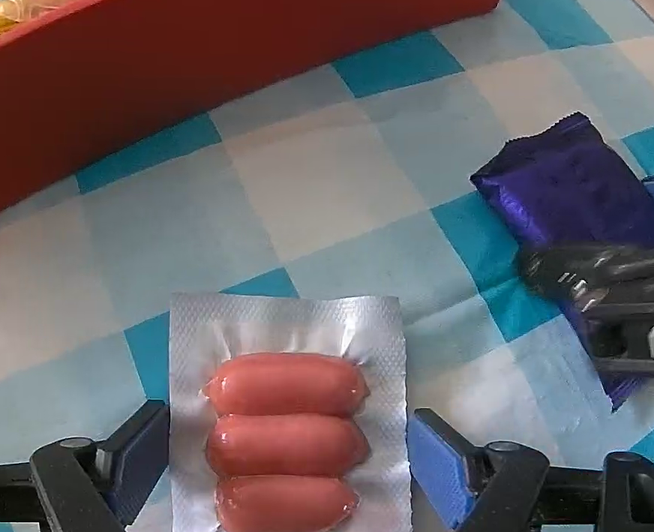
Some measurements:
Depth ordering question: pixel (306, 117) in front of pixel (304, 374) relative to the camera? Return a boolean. False
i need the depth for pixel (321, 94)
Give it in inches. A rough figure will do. Roughly 9 inches
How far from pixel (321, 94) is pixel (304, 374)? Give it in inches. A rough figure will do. Roughly 5 inches
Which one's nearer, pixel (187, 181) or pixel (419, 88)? Pixel (187, 181)
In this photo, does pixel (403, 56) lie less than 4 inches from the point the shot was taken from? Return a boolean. False
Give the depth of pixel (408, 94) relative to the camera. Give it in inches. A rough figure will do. Roughly 9 inches
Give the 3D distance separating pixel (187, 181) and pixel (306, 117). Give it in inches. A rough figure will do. Roughly 2 inches
